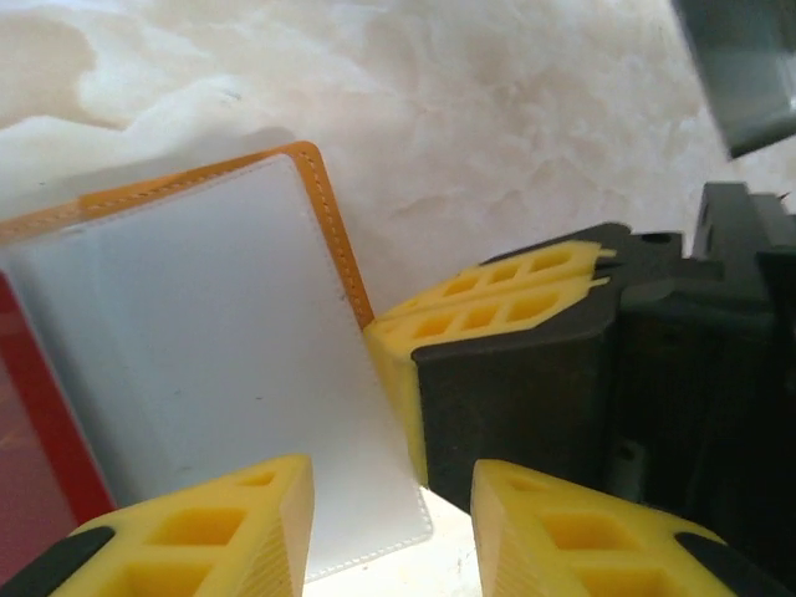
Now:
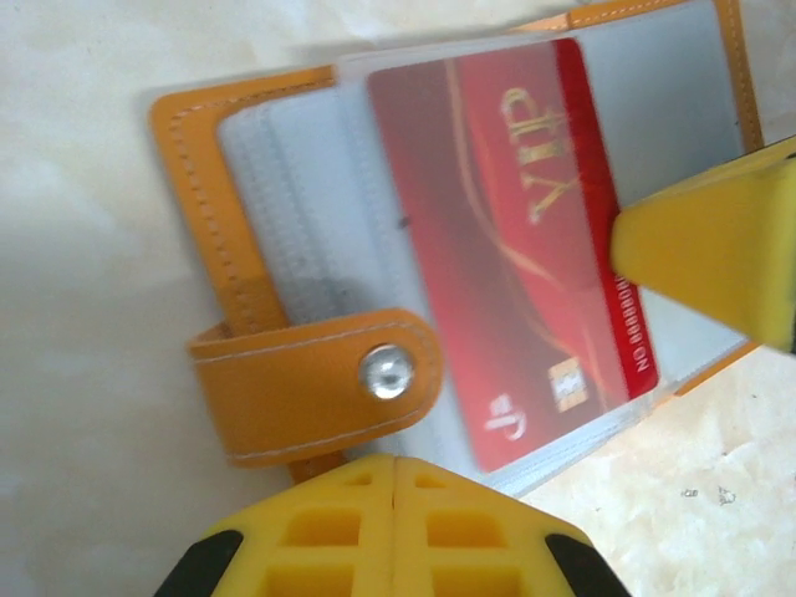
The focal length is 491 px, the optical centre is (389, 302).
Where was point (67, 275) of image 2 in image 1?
out of view
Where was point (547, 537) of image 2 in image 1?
on the gripper
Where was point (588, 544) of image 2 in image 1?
on the gripper
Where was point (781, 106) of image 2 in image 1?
[416, 191]
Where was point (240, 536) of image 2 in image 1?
on the gripper
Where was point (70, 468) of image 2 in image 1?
out of view
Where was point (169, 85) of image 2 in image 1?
out of view
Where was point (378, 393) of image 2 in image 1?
out of view
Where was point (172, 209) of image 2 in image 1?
out of view
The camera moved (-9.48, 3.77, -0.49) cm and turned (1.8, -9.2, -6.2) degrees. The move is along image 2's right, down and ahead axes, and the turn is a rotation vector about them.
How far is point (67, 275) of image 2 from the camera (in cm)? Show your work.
In image 1: out of view, so can't triangulate
Depth ≈ 8.5 cm
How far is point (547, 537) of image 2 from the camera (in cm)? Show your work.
In image 1: it moves with the camera, so can't triangulate
Depth ≈ 6.2 cm
